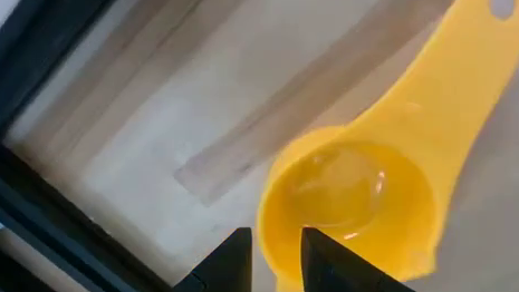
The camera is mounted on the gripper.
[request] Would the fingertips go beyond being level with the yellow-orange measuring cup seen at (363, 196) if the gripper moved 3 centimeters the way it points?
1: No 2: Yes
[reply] 1
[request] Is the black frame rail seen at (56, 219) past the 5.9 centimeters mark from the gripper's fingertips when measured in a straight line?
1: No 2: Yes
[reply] 2
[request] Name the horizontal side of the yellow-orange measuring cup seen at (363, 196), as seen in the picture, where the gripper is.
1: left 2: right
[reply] 1
